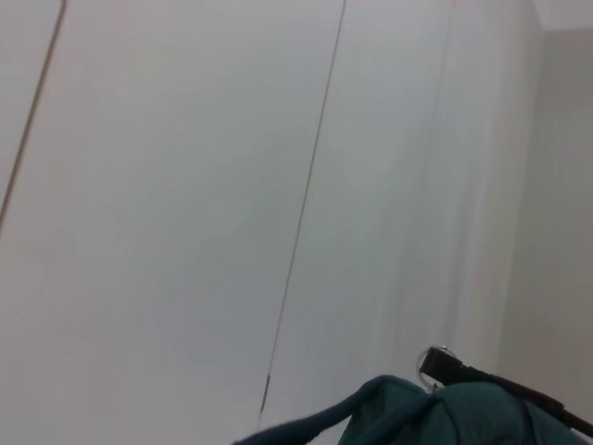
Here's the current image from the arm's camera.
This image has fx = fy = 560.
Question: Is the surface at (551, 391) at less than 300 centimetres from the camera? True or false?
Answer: true

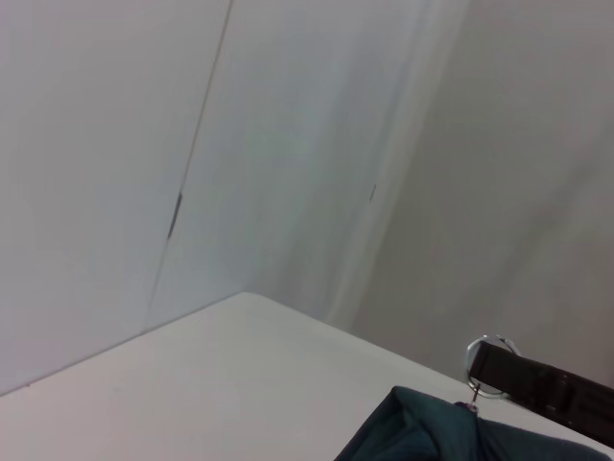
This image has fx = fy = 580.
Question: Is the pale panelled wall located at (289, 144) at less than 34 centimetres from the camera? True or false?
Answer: false

